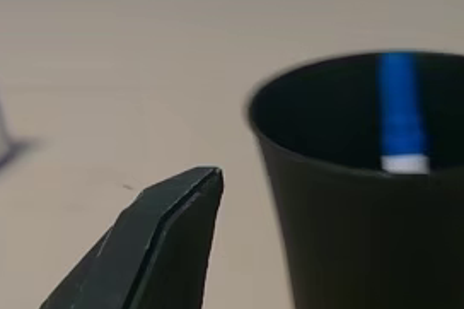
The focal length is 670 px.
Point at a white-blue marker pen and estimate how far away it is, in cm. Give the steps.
Pixel: (400, 110)
Endpoints: (380, 114), (421, 112)
Size in the image = √((421 − 380)² + (114 − 112)²) = 41 px
Physical size ≈ 1.3 cm
Distance from the camera = focal length × physical size ÷ size in the image = 670 × 1.3 ÷ 41 = 21.2 cm
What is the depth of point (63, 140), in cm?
44.1
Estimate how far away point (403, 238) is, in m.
0.155
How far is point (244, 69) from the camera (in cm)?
55.7
